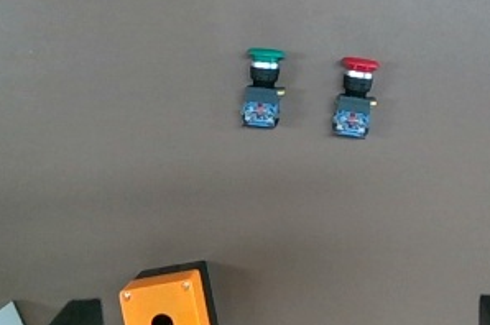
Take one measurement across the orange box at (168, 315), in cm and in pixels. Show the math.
Physical size ~ 8.3 cm
Opposite edges: (125, 323), (212, 308)
Size in pixels = sqrt((212 - 125)**2 + (323 - 308)**2) = 88 px
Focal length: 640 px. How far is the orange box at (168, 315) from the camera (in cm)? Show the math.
Depth = focal length * physical size / size in pixels = 640 * 8.3 / 88 = 60.4 cm
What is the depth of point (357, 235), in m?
0.66
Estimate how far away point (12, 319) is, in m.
0.66
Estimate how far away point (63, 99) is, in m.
0.67
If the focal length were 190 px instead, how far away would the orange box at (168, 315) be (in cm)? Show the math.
Depth = focal length * physical size / size in pixels = 190 * 8.3 / 88 = 17.9 cm
